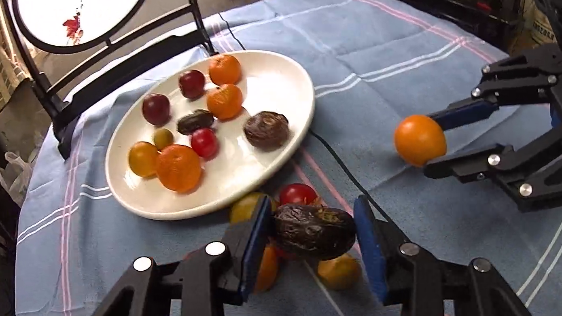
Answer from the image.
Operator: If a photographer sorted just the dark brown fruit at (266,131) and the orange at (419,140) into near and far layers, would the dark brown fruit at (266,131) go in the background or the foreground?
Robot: The background.
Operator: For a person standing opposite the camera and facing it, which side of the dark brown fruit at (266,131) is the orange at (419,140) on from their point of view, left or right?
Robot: Left.
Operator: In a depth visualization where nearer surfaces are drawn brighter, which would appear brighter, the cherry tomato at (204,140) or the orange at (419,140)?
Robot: The orange.
